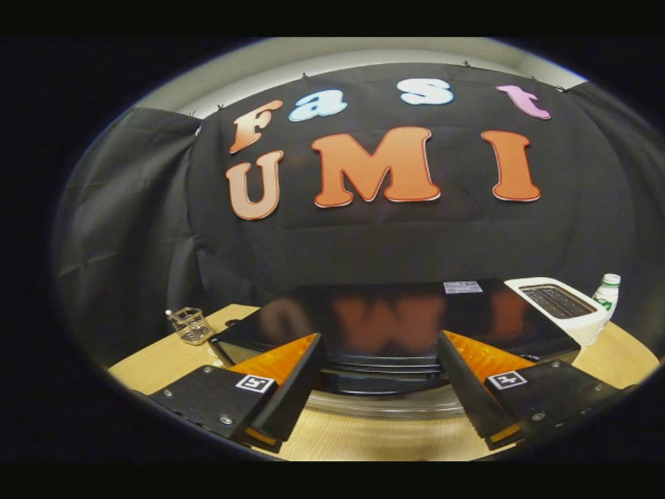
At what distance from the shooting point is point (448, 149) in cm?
55.6

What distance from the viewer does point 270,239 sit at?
0.839m

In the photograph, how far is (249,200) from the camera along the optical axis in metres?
0.850

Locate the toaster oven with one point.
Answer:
(388, 326)

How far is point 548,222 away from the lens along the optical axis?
468 millimetres

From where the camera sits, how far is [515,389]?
49mm

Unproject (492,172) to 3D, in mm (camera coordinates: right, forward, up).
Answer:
(460, 519, 276)

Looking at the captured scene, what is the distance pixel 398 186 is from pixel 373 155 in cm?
14.1

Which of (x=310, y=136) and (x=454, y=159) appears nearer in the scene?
(x=454, y=159)

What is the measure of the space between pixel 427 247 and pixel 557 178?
551 millimetres

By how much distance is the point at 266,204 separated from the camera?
821 millimetres

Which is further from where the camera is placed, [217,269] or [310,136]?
[217,269]

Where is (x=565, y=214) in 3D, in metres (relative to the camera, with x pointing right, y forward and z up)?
(0.739, 0.432, 0.150)

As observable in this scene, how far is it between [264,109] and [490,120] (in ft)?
2.862

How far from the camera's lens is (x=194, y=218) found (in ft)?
3.209

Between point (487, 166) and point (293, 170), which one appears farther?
point (293, 170)

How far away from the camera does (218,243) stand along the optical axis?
3.122ft

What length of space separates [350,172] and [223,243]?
2.132 ft
